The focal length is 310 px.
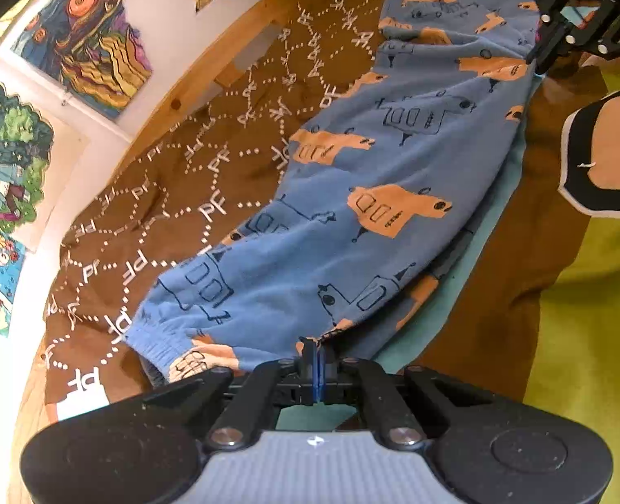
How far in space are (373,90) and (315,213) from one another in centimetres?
15.1

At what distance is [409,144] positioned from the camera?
233 millimetres

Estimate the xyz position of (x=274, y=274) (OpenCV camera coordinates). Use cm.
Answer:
(-2.4, 1.6, 20.8)

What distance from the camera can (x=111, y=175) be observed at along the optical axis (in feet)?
1.625

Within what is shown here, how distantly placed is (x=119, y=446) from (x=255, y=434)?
0.032 m

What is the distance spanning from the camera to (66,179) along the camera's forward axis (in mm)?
444

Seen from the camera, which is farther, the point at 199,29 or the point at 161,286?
the point at 199,29

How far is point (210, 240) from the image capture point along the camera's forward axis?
27.6cm

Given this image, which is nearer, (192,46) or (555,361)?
(555,361)

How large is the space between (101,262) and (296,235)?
22.9 centimetres

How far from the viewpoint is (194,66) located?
0.460 meters

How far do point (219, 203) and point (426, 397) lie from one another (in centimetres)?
27.9

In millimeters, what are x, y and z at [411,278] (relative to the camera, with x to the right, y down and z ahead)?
(59, 15, 169)

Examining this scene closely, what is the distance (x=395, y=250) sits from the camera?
0.193m

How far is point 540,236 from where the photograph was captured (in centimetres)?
12.4

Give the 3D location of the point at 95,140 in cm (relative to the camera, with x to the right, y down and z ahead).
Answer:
(-42.0, -22.6, 45.6)

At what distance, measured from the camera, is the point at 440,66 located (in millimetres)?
231

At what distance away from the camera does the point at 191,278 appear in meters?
0.202

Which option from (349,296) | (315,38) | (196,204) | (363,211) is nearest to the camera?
(349,296)

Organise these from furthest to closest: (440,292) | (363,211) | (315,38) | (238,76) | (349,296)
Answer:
(238,76) > (315,38) > (363,211) > (349,296) > (440,292)

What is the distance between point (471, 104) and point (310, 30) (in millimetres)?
398

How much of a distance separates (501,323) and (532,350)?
0.023 metres
